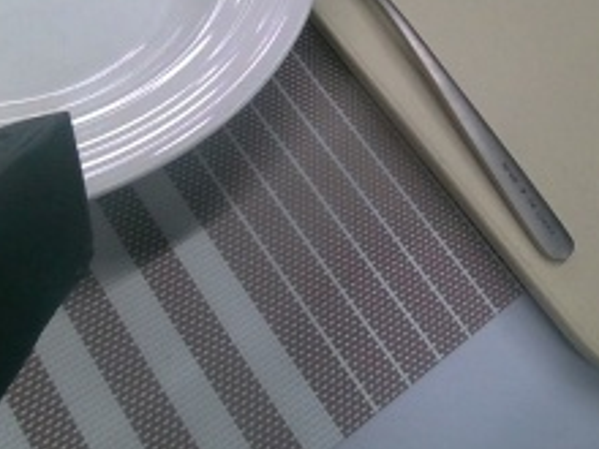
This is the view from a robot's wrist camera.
depth reading for the fork near <464, 121> (centimetres) = 20.9
camera-to-plate near <17, 1> distance (centimetres) = 20.2
camera-to-pixel <434, 333> distance (centimetres) = 18.5
camera proximity pixel <85, 156> vs pixel <502, 254> = pixel <85, 156>
front-most of pixel <200, 126>, pixel <287, 257> = pixel <200, 126>
